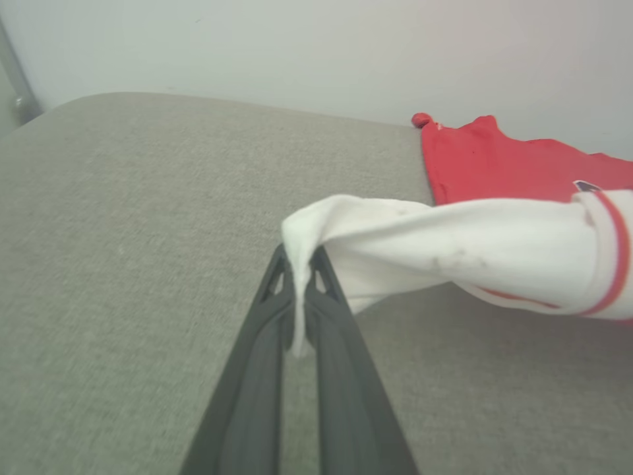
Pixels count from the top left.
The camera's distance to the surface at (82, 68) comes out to 54.2 cm.
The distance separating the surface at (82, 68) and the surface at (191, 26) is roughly 22.9 cm.
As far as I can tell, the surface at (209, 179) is 25.4 cm from the camera.
